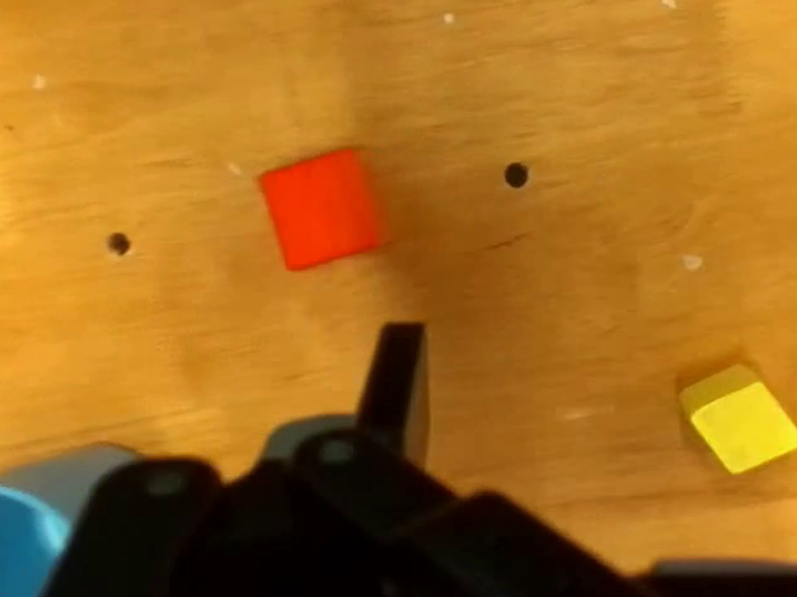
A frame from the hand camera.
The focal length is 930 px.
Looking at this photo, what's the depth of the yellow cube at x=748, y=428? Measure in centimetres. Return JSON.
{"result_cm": 34.9}

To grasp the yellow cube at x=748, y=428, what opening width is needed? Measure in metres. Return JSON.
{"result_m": 0.031}

